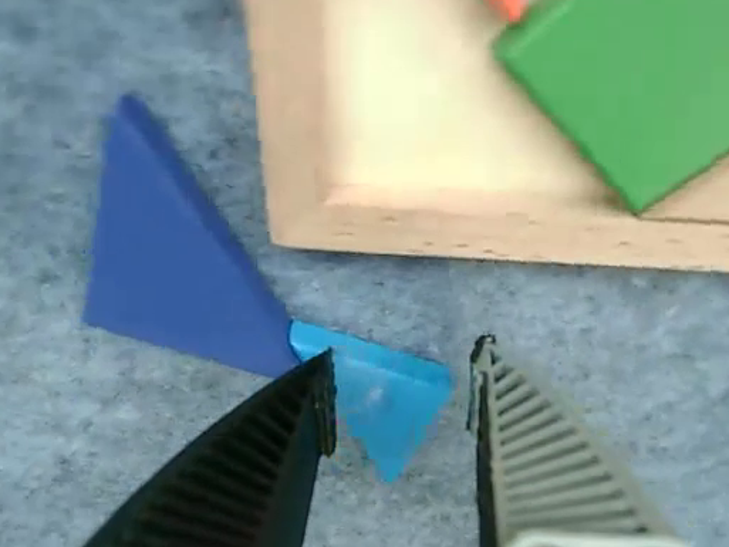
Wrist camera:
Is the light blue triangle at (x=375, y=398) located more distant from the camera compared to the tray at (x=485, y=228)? yes
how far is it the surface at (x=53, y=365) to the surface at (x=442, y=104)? The estimated distance from the surface at (x=442, y=104) to the surface at (x=53, y=365) is 4.1 inches.
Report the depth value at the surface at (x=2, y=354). The image puts the surface at (x=2, y=354) at a depth of 5.6 inches.
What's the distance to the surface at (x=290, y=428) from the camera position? The camera is separated from the surface at (x=290, y=428) by 4.2 inches.
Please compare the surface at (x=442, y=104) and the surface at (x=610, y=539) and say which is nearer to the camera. Of the surface at (x=442, y=104) and the surface at (x=610, y=539), the one in front from the camera's view is the surface at (x=610, y=539).
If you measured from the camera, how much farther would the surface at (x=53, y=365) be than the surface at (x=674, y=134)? Taking the surface at (x=674, y=134) as the reference, the surface at (x=53, y=365) is farther away by 1.9 inches.
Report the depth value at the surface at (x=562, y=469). From the viewpoint of this photo, the surface at (x=562, y=469) is 3.6 inches away.
